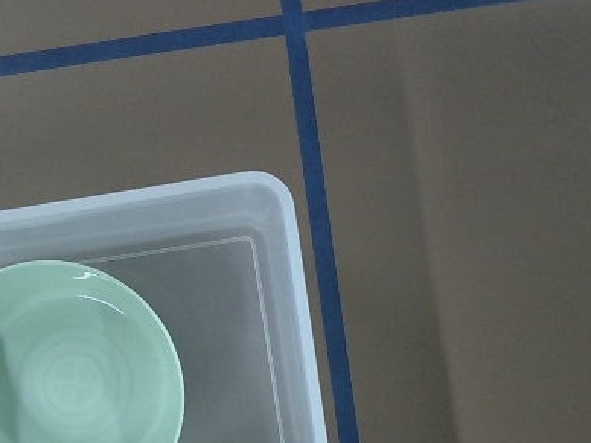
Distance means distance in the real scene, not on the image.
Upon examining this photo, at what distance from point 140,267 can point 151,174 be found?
4.6 centimetres

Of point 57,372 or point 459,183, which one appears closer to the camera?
point 57,372

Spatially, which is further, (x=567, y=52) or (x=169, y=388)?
(x=567, y=52)

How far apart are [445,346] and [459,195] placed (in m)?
0.074

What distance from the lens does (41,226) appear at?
0.260 m

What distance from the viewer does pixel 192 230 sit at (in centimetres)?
34.0

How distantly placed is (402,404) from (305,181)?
0.118 meters

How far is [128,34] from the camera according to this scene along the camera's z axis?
35.3cm

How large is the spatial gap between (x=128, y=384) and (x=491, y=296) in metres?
0.181

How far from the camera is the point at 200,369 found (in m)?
0.339

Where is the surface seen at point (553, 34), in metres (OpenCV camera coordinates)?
(0.124, -0.090, 0.363)

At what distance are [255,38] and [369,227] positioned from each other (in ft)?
0.355

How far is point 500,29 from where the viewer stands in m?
0.362

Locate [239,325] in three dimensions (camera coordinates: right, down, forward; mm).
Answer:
(-27, 50, 342)

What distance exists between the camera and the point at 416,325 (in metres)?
0.348

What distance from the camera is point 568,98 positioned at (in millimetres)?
361

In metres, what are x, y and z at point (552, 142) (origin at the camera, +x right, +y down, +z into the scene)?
(0.123, -0.038, 0.359)

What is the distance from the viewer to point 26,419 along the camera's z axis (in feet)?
1.085

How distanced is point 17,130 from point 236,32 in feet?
0.388

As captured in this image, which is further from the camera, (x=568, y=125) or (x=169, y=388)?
(x=568, y=125)

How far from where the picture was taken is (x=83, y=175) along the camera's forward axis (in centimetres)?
34.5
